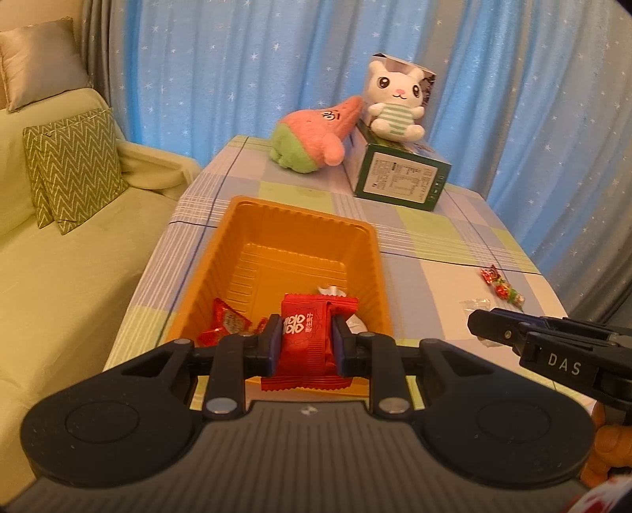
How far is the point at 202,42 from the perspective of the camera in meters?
0.840

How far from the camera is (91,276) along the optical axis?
70.7 centimetres

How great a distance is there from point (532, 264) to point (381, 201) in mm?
433

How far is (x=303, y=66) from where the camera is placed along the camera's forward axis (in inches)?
32.26

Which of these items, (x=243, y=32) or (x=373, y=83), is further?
(x=243, y=32)

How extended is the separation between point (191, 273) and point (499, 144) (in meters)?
0.908

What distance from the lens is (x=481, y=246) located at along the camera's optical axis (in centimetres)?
59.1

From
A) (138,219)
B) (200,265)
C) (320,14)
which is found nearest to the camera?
(200,265)

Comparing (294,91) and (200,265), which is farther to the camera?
(294,91)

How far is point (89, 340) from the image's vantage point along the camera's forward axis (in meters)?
0.626

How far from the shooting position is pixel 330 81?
85.2cm

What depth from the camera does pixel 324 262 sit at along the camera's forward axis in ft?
1.478

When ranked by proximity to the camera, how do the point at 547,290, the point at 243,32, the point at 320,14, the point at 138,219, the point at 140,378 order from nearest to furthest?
the point at 140,378, the point at 547,290, the point at 320,14, the point at 243,32, the point at 138,219

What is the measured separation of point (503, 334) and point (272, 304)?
0.914 feet

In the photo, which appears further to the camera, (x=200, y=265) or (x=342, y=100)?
(x=342, y=100)

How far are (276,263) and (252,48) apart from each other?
2.602 ft

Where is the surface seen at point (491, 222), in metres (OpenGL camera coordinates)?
(0.505, 0.074, -0.702)

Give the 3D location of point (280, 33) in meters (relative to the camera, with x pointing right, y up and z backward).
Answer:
(-0.089, 0.674, -0.739)

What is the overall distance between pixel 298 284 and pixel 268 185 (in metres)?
0.265

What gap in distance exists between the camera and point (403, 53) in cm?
73.1

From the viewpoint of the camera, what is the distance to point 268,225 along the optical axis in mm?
433

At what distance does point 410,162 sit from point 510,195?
0.621 meters

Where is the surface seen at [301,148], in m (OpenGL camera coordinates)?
(-0.015, 0.218, -0.613)
